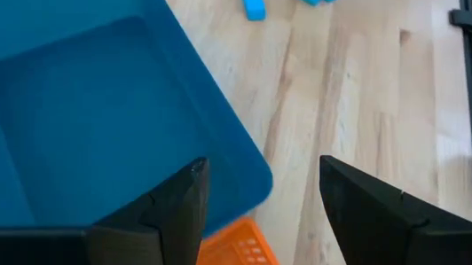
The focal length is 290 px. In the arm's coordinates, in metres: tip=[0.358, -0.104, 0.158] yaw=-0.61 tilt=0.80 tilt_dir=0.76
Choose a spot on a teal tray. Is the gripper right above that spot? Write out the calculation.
Teal tray: pixel (82, 105)
Going straight down, the gripper lands at: (211, 211)
Error right in the picture ~ -0.127 m
Error up in the picture ~ 0.097 m
Picture right, in the arm's axes = (cos(yaw), sin(yaw)) = (cos(-0.61), sin(-0.61)) = (0.820, -0.573)
Picture up, in the arm's axes = (-sin(yaw), cos(yaw)) = (0.573, 0.820)
Move = error right * picture right + error up * picture up = -0.127 * (0.820, -0.573) + 0.097 * (0.573, 0.820) = (-0.049, 0.152) m
Goal = tip + move = (0.358, -0.104) + (-0.049, 0.152) = (0.309, 0.048) m
Length of the move = sqrt((-0.049)**2 + 0.152**2) = 0.160 m
Lined up (within 0.02 m)? 0.160 >= 0.02, so no
